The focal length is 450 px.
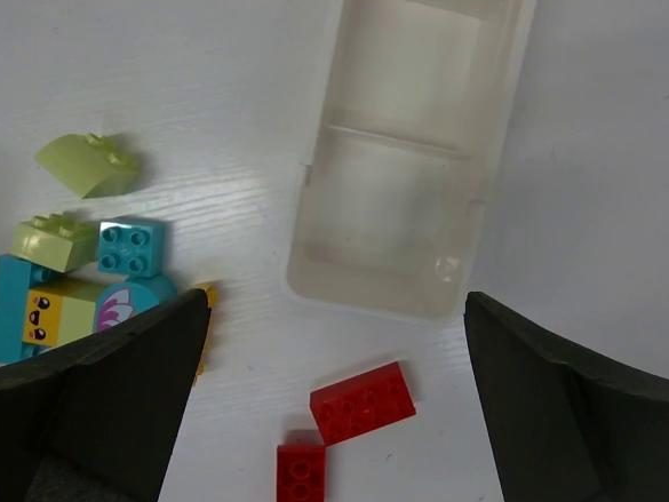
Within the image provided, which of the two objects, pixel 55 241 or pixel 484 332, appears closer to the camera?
pixel 484 332

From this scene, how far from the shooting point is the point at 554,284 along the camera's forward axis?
29.8cm

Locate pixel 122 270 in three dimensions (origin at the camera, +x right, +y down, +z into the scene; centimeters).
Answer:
(-12.6, 1.2, 27.1)

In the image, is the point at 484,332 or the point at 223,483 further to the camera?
the point at 223,483

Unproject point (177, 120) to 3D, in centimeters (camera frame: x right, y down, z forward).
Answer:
(-9.6, -8.0, 27.6)

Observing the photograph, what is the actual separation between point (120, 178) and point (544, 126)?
261mm

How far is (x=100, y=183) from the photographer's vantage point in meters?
0.243

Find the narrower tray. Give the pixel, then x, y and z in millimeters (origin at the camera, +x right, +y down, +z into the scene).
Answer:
(405, 191), at (45, -38, 285)

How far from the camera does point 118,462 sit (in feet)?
0.318

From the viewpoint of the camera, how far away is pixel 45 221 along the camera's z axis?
25.9cm

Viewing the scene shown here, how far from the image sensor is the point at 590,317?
30.3cm

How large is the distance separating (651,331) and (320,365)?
0.233 metres

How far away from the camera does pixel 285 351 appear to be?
0.302 meters

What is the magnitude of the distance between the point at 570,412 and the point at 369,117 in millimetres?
230

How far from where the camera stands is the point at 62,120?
27.5 cm

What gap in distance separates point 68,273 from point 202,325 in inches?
7.38

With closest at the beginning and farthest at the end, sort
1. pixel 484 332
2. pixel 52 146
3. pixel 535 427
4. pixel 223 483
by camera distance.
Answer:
1. pixel 535 427
2. pixel 484 332
3. pixel 52 146
4. pixel 223 483

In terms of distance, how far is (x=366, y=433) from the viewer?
313mm
